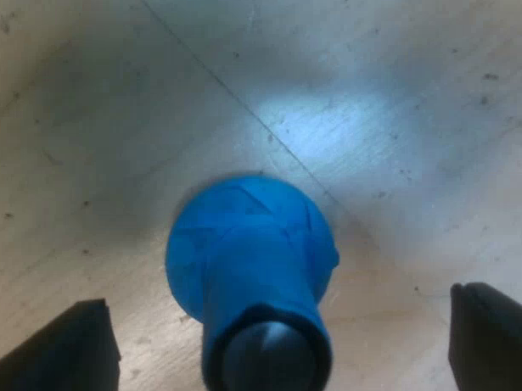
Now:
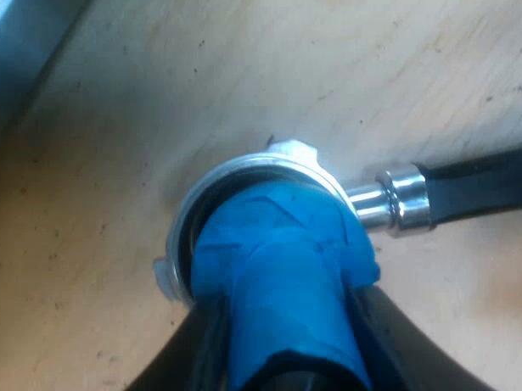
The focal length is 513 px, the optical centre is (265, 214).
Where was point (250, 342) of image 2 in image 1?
moved
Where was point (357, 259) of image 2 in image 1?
moved
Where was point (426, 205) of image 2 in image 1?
out of view
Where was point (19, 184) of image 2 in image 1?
out of view
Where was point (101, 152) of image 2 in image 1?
out of view
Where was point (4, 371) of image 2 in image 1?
out of view
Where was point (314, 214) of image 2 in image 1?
moved
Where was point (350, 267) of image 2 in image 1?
moved
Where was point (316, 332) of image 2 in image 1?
moved
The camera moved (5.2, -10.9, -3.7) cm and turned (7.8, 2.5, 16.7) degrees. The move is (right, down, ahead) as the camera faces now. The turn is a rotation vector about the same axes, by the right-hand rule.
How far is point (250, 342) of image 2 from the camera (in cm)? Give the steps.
Same point in image 1: it moved, so can't triangulate
Estimated depth: about 8.9 cm
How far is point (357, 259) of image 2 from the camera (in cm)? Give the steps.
Same point in image 1: it moved, so can't triangulate
Estimated depth: about 12.4 cm
